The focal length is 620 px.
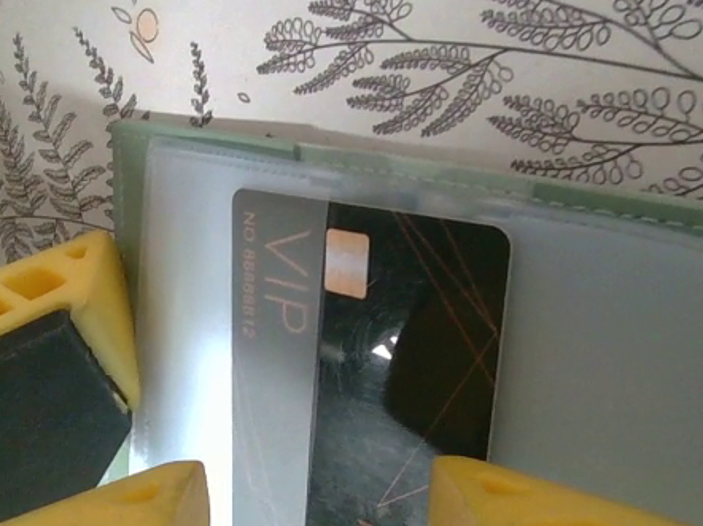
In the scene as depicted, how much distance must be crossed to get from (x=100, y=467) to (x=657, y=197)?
0.119m

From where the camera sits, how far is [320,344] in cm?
11.6

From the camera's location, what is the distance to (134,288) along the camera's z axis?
0.486 feet

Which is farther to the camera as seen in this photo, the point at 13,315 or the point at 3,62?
the point at 3,62

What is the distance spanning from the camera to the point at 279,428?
4.98 inches

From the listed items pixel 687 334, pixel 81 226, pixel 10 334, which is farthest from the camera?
pixel 81 226

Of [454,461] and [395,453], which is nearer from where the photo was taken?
[454,461]

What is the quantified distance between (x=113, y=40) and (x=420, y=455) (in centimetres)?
11.6

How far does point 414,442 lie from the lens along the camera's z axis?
0.109 meters

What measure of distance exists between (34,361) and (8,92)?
4.05 inches

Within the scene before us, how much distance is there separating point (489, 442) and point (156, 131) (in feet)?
0.318

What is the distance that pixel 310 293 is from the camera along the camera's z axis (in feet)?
0.379

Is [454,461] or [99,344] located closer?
[454,461]

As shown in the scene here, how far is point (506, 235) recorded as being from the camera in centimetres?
9.5

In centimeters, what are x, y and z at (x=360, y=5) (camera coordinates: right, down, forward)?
(0.1, -4.5, 10.7)

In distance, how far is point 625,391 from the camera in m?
0.090

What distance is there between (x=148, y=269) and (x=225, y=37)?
5.6 centimetres

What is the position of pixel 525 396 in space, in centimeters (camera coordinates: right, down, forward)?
(2.6, 2.0, 9.7)

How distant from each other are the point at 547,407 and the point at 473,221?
0.099ft

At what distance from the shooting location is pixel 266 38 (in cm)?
11.9

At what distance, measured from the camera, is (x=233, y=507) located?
14.1 cm

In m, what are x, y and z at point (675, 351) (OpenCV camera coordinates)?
(0.044, 0.012, 0.086)

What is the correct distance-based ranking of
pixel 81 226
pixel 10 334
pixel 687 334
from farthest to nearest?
pixel 81 226, pixel 10 334, pixel 687 334
